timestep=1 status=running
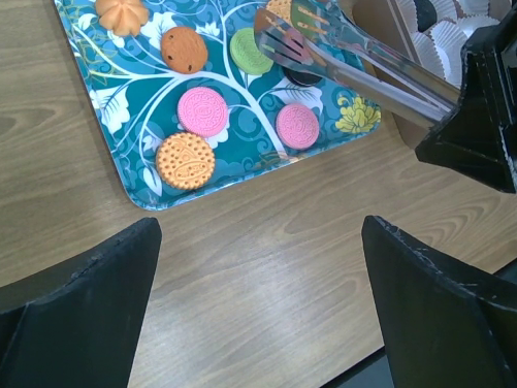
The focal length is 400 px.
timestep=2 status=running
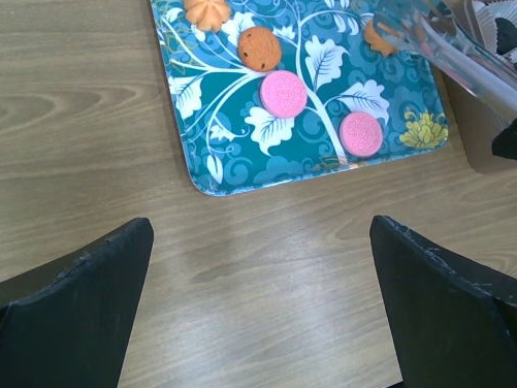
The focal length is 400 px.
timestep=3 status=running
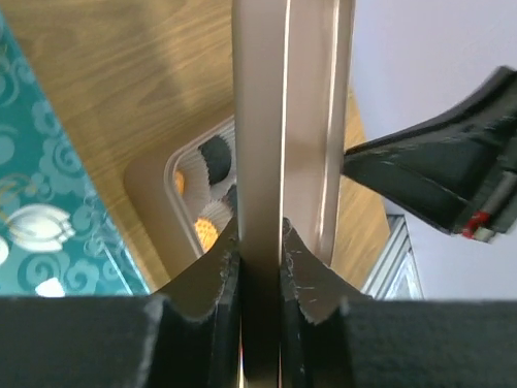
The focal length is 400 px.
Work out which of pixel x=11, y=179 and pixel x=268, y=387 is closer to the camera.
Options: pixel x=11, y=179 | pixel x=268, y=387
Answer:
pixel x=268, y=387
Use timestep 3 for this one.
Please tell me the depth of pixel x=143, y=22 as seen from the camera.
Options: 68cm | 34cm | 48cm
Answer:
34cm
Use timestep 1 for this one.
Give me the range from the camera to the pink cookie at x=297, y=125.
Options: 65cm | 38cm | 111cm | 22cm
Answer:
38cm
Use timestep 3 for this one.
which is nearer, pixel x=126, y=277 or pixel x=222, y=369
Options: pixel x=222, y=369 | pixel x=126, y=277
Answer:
pixel x=222, y=369
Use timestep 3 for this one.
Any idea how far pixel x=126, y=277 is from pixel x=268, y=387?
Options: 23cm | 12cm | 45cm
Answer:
23cm
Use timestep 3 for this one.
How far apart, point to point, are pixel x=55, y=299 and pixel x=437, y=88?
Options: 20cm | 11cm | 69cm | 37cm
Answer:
69cm
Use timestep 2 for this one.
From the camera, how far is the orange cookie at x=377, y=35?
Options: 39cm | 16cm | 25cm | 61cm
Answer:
39cm
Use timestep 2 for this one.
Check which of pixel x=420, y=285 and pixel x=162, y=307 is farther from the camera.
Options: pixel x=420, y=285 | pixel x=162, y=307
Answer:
pixel x=162, y=307
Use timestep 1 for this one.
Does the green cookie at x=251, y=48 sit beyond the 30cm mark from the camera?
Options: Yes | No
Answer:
Yes
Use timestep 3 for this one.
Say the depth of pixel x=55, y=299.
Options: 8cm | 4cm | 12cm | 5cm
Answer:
4cm
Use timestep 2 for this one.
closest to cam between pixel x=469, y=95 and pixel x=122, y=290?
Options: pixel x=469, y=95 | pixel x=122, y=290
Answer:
pixel x=122, y=290
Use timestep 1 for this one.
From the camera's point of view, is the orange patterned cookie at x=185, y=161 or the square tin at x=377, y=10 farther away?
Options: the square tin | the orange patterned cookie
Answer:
the square tin
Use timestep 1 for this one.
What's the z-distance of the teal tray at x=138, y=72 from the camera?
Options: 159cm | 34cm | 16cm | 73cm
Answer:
34cm
